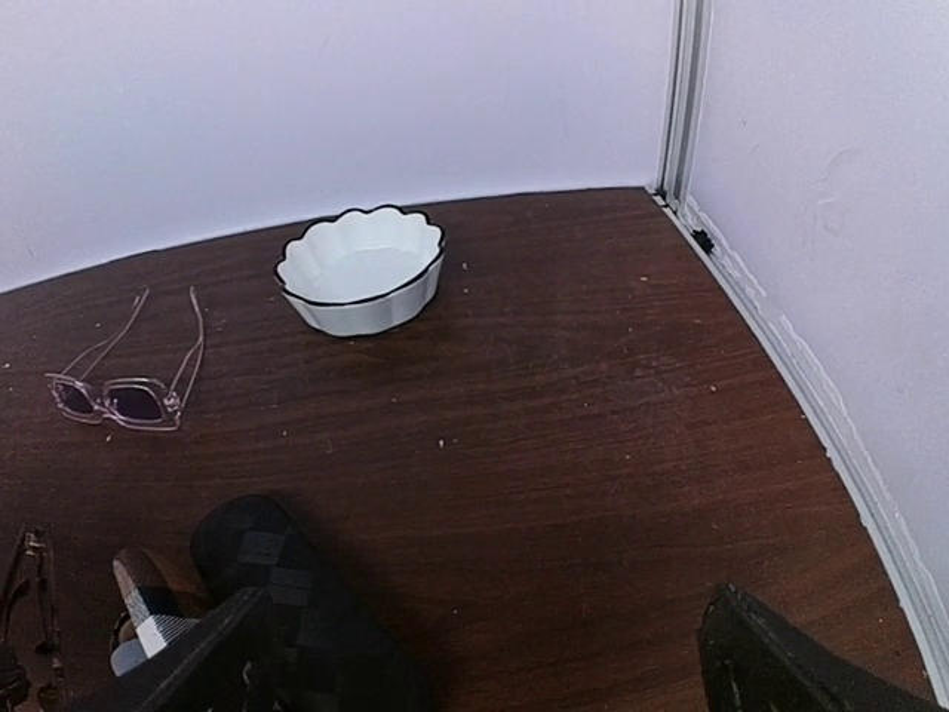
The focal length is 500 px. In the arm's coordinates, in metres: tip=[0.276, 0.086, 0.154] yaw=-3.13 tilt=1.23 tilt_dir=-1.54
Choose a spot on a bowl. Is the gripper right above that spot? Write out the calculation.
Bowl: pixel (361, 270)
Spot straight below the gripper: (509, 703)
Offset right in the picture ≈ -0.115 m
Offset up in the picture ≈ 0.331 m
Picture right, in the arm's axes = (cos(yaw), sin(yaw)) = (cos(-3.13), sin(-3.13)) = (-1.000, -0.012)
Picture up, in the arm's axes = (-sin(yaw), cos(yaw)) = (0.012, -1.000)
Move = offset right × picture right + offset up × picture up = -0.115 × (-1.000, -0.012) + 0.331 × (0.012, -1.000) = (0.119, -0.330) m
New position = tip + move = (0.276, 0.086) + (0.119, -0.330) = (0.395, -0.244) m
Length of the move = √(0.119² + (-0.330)²) = 0.351 m
Lined up (within 0.02 m)? 0.351 ≥ 0.02, so no
